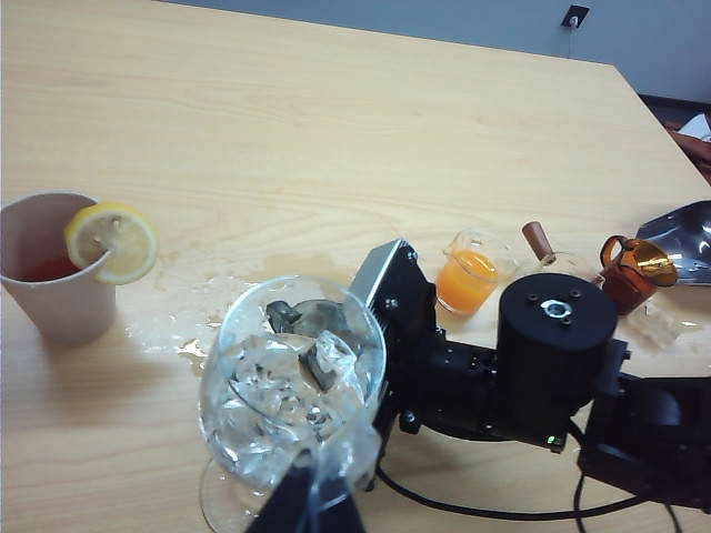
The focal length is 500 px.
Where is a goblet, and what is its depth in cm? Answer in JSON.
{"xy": [294, 379], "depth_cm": 19.7}
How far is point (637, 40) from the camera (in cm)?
222.6
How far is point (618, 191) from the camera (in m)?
0.66
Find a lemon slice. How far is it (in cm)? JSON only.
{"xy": [112, 243], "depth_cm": 31.4}
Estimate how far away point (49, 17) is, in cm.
58.1
